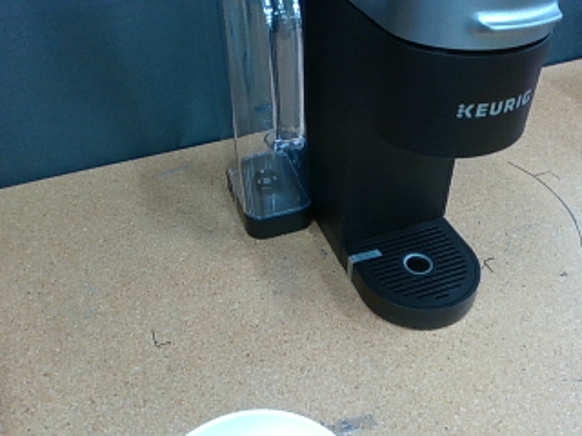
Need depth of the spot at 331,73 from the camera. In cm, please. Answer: About 46.8 cm
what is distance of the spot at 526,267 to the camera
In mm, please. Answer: About 576 mm
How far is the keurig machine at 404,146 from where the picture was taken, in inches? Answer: About 15.7 in
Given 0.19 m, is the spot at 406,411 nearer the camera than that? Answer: No
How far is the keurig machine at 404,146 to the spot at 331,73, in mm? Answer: About 110 mm
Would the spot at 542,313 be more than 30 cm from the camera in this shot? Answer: Yes
